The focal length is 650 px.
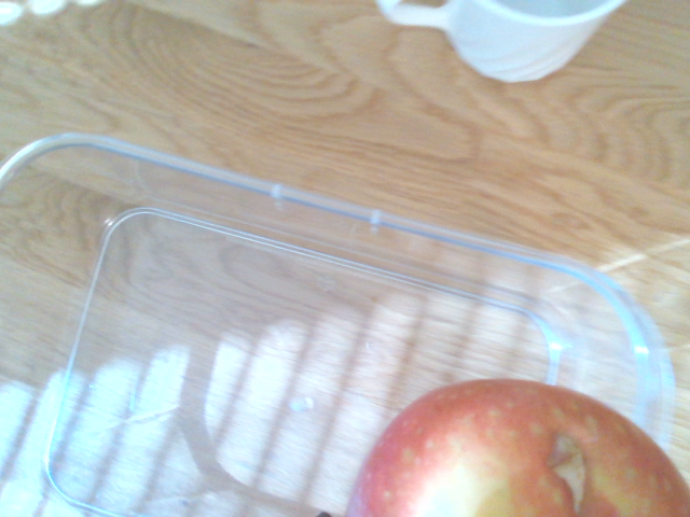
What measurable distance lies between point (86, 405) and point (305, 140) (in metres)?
0.166

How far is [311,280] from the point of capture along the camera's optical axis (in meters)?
0.316

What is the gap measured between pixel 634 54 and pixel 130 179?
0.826ft

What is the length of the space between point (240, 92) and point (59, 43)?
0.316 ft

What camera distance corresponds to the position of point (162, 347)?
1.042ft

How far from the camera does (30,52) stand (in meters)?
0.334

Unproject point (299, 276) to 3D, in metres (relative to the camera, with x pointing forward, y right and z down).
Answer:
(0.317, -0.023, 0.012)

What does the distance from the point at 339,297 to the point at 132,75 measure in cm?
15.3

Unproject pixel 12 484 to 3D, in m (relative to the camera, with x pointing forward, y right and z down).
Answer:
(0.316, -0.160, 0.112)

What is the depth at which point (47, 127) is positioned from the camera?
0.330m

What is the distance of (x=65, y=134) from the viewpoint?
325 mm

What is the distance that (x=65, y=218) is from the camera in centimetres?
32.5

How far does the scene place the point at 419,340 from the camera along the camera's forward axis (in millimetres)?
311

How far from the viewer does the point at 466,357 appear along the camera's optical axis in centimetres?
30.9

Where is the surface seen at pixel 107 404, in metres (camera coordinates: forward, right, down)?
(0.317, -0.115, 0.073)

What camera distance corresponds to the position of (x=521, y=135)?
0.316m

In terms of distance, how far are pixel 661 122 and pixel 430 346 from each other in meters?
0.153

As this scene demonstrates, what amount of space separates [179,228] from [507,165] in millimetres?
162
